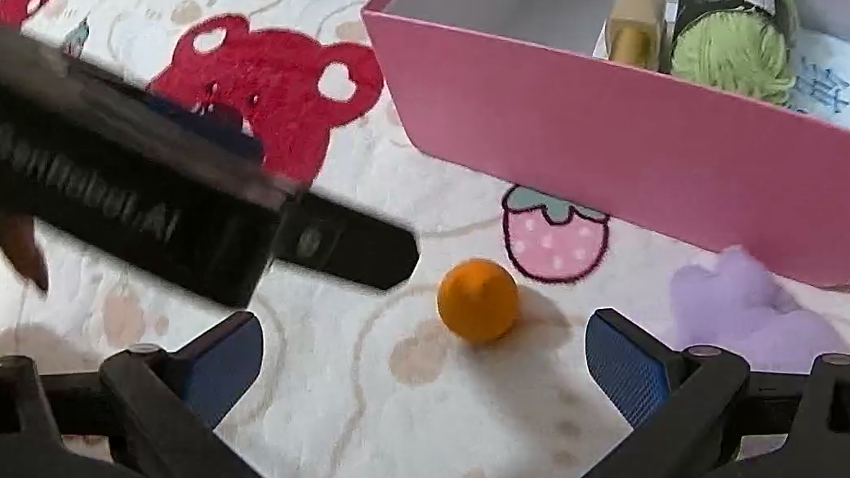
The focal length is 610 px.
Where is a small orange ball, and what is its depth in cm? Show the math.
Location: (477, 299)
Edge pixels: (453, 267), (505, 337)
Size in the image = sqrt((505 - 453)^2 + (337 - 267)^2) = 87 px
Real size: about 4.2 cm
Depth = focal length * real size / size in the image = 610 * 4.2 / 87 = 29.4 cm
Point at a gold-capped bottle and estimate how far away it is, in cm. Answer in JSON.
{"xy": [634, 16], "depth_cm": 34.8}
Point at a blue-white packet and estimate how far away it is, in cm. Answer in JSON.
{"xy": [834, 94], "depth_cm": 31.9}
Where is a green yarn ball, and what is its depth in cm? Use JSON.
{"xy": [732, 24], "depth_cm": 30.1}
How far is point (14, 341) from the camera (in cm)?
34.2
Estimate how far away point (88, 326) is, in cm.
34.8
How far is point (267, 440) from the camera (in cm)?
28.1
